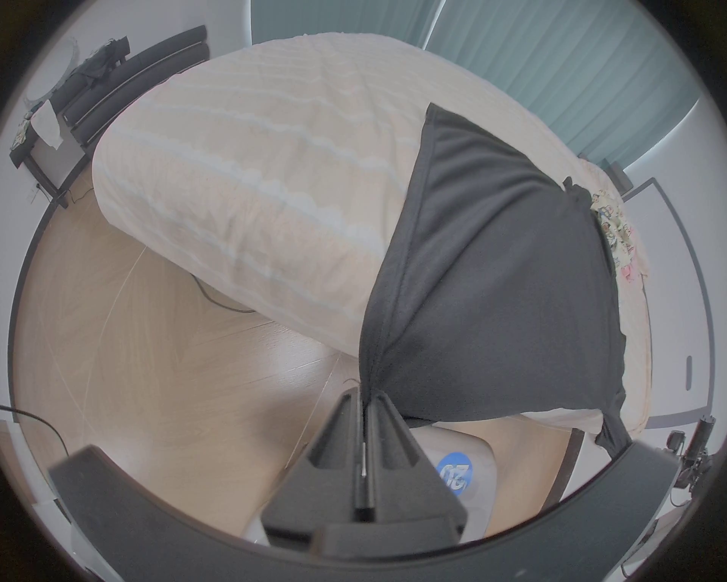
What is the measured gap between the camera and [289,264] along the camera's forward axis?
0.16 metres

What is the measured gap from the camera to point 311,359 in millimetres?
511

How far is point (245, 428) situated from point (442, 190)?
67.2cm

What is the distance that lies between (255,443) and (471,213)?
0.69 meters

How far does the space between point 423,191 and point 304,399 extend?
540mm

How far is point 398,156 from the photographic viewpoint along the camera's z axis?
183mm

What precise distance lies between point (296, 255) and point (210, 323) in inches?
20.03

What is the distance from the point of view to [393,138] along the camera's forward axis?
19.0cm

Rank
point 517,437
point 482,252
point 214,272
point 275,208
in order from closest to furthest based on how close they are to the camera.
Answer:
point 275,208
point 482,252
point 214,272
point 517,437

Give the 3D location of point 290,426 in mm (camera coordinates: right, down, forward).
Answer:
(-197, 368, 456)

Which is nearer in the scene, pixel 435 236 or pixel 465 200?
pixel 435 236

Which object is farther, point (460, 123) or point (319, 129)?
point (460, 123)

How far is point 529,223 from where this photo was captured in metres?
0.20

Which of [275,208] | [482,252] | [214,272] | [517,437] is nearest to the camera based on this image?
[275,208]

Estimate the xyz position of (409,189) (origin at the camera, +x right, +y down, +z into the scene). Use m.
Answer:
(0.042, -0.093, 0.165)

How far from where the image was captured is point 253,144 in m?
0.15

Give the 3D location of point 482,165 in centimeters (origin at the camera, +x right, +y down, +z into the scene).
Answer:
(16.3, -17.0, 21.3)

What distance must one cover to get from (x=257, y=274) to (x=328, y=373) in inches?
15.93

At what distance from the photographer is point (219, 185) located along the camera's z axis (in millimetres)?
139

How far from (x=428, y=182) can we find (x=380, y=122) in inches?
4.35

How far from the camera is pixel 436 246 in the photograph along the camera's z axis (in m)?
0.15

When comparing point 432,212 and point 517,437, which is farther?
point 517,437

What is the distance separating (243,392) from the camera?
44.8 centimetres
